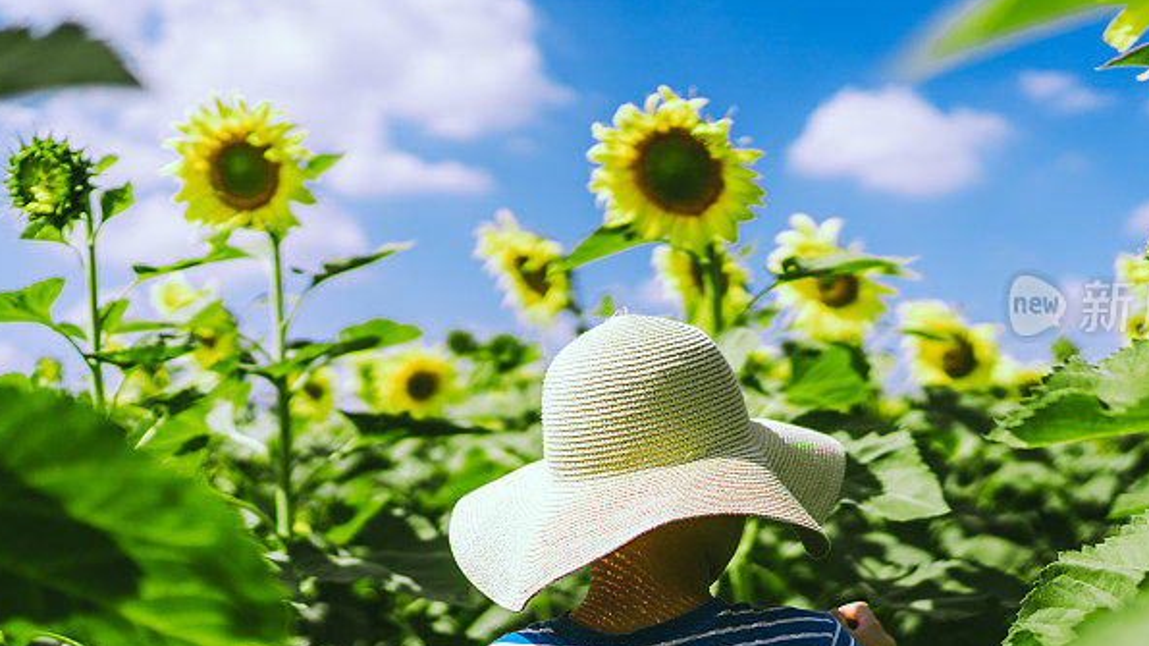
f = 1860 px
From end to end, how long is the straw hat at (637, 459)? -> I'd say 0.35 m.
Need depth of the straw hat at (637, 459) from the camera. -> Estimated at 1.64 m.
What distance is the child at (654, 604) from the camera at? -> The depth is 1.62 m.
